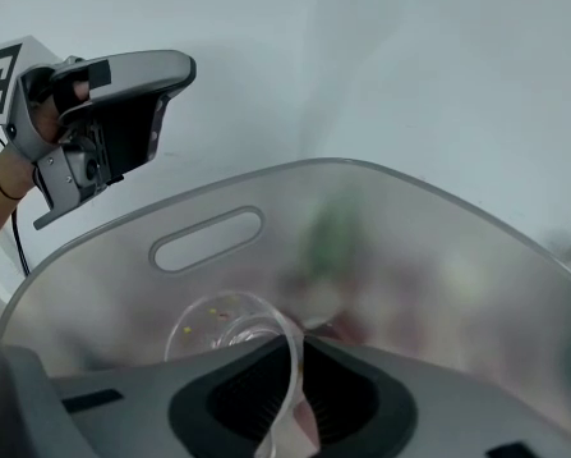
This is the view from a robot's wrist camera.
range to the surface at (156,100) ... 12.2 centimeters.
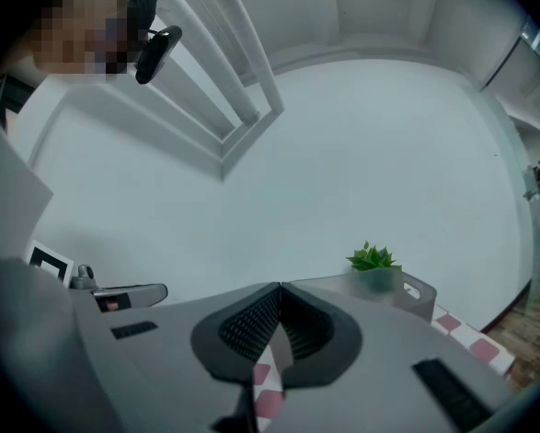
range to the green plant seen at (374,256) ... 47.3 centimeters.
